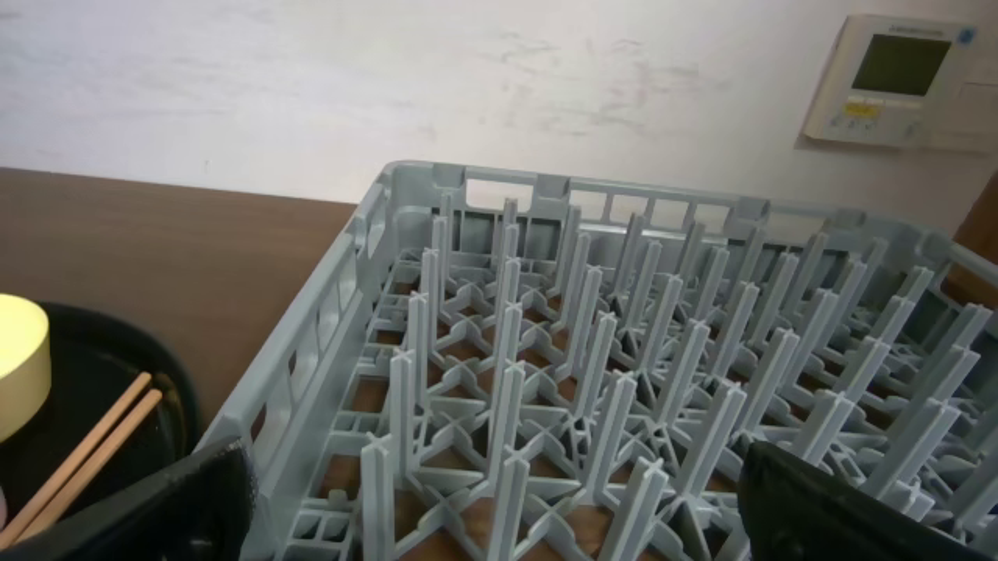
How much do the fingers need to go left or right to get in line with the shallow black tray at 105,349 (meters)? Leave out the unit. Use signs: + is left.
Answer:
+0.273
